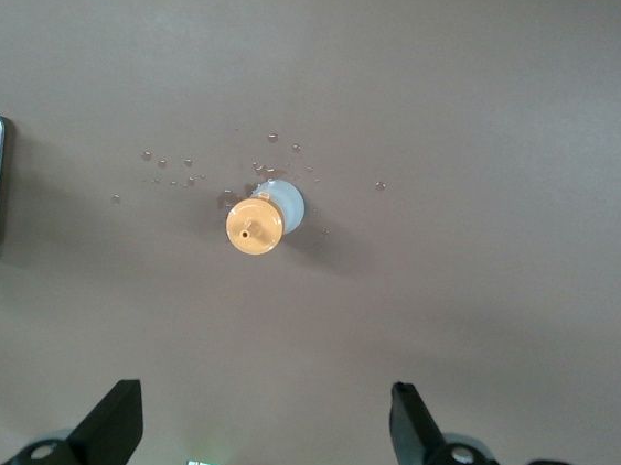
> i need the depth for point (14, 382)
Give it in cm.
63
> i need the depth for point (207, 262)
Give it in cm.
57
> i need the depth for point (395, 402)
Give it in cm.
14
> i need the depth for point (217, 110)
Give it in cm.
54
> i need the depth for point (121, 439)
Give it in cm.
13
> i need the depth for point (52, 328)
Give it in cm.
61
